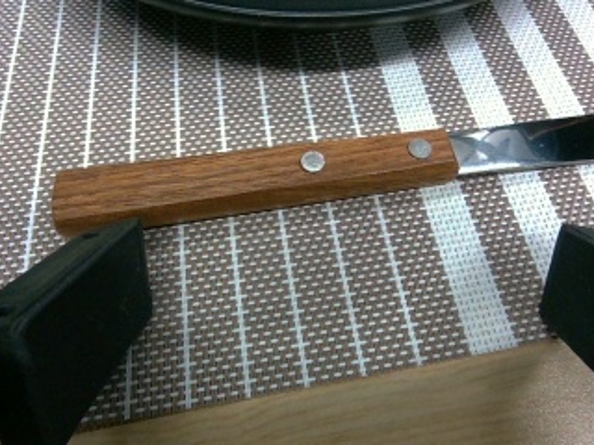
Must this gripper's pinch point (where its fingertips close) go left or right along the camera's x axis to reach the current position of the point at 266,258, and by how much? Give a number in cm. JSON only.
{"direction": "left", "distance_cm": 2.0}

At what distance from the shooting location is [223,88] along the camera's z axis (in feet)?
0.407

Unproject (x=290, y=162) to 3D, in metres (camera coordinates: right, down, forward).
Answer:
(-0.002, -0.015, 0.098)

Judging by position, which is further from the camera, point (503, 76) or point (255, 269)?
point (503, 76)

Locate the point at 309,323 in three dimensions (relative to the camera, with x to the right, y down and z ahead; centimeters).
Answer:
(0.3, 2.4, 9.4)

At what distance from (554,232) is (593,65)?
2.53 inches

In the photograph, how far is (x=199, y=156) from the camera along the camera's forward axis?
0.099 metres

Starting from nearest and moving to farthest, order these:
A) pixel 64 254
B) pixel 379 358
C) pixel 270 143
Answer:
pixel 64 254 → pixel 379 358 → pixel 270 143

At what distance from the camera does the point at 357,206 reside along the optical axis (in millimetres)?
106

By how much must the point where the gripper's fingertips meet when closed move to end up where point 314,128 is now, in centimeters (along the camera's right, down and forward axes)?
(-0.8, -3.5, 0.4)

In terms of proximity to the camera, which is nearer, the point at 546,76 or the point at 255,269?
the point at 255,269

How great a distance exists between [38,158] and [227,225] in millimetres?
59

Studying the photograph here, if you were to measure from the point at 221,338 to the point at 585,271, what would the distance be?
76mm

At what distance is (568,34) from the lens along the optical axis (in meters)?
0.131

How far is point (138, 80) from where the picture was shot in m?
0.126

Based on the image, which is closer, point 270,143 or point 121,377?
point 121,377

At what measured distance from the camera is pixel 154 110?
0.398ft

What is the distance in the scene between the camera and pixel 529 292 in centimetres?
9.6

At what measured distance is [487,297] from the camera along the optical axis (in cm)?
9.5

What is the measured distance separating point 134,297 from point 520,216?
0.313ft

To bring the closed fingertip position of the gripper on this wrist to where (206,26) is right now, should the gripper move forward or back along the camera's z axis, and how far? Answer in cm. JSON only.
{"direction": "forward", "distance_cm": 2.2}

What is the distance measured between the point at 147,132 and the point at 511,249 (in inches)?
4.12

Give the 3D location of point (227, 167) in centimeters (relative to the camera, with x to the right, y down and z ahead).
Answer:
(-1.7, -1.3, 9.8)

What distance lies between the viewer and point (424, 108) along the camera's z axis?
0.392 feet

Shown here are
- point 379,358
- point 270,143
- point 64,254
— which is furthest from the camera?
point 270,143

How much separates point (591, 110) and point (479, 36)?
4.2 centimetres

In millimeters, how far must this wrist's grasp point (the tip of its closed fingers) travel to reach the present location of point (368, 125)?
37
